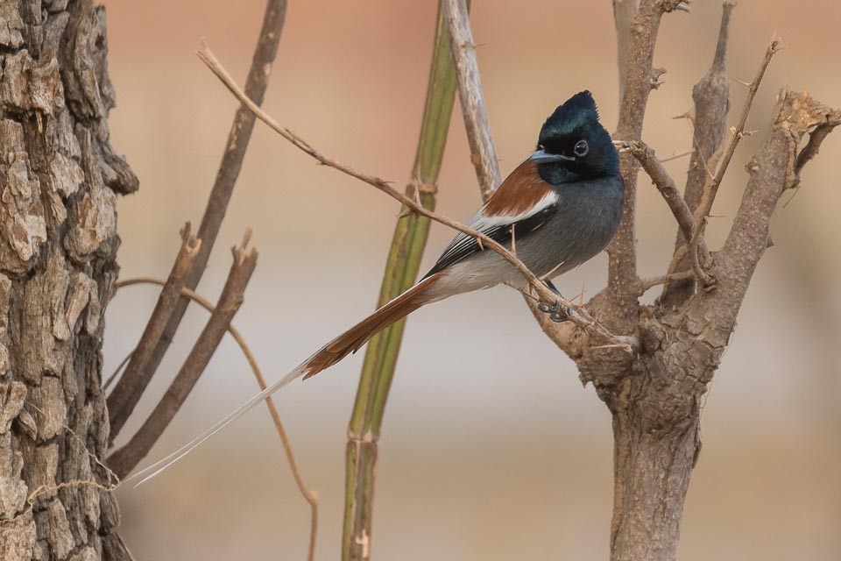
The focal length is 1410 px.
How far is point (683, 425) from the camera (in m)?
0.670
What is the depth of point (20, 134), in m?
0.652
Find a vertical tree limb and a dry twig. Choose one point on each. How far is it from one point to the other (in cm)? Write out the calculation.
Vertical tree limb: at (190, 364), depth ≈ 73.8 cm
Dry twig: at (725, 163), depth ≈ 59.9 cm
Gap across the image ≈ 26.7 cm
Depth gap = 73.8 − 59.9 = 13.9 cm
Distance = √(gap across the image² + depth gap²) = √(26.7² + 13.9²) = 30.1 cm
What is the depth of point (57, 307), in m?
0.662
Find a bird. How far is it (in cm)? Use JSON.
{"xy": [519, 216], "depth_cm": 72.2}
